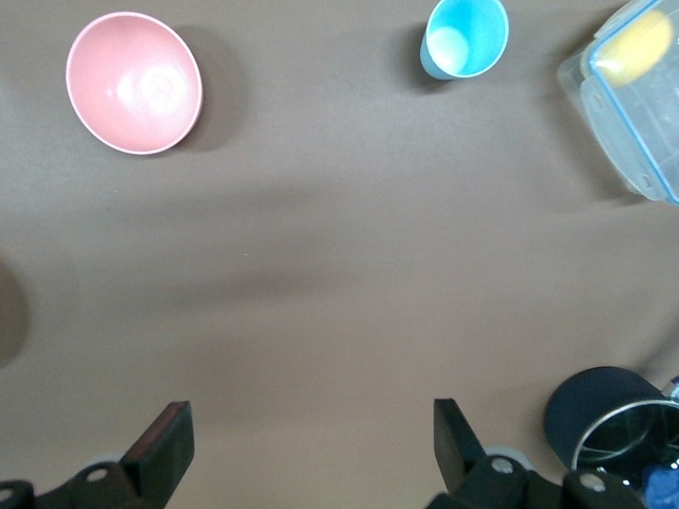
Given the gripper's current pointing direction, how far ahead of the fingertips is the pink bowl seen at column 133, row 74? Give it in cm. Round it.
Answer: 32cm.
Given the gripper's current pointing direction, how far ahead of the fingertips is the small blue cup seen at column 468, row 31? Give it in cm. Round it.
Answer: 31cm.
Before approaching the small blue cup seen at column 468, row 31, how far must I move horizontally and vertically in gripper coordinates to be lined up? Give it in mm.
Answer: 151mm right, 270mm up.
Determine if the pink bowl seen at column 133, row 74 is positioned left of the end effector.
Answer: Yes.
